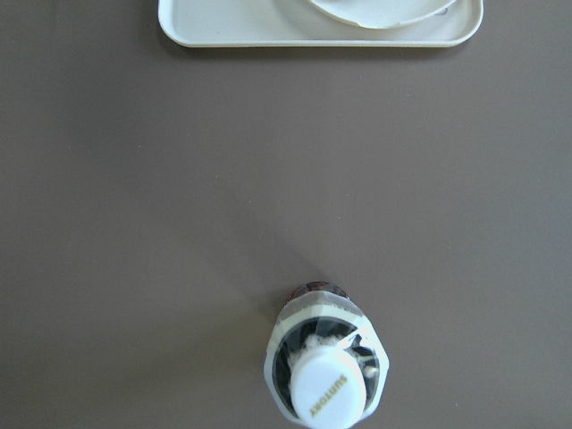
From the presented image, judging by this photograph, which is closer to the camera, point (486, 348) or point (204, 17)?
point (486, 348)

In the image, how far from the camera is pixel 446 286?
0.372 m

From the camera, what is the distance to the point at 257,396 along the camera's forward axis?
0.371 meters

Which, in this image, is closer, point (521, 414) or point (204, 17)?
point (521, 414)

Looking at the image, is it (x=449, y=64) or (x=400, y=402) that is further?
(x=449, y=64)

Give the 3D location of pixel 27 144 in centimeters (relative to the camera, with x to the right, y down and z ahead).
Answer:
(-25.7, -6.8, 40.8)

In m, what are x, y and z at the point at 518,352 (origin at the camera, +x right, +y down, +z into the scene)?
(0.204, 0.123, 0.362)

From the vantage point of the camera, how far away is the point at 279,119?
39.6 centimetres

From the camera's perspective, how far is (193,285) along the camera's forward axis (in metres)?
0.385

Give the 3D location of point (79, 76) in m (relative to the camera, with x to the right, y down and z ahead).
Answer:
(-0.208, -0.137, 0.412)

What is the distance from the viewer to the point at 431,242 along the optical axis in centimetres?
37.6

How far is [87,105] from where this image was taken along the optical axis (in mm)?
409

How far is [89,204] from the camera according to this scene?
1.307 feet

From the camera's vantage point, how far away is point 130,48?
41.2cm

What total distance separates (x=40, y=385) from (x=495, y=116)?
492mm

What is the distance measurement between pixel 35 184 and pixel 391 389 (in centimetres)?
38.7

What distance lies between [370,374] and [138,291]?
250 millimetres

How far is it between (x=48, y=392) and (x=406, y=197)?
0.378 meters

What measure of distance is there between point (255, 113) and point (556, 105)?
281 millimetres

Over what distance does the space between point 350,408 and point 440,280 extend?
206mm

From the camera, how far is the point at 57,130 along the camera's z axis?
1.338 feet
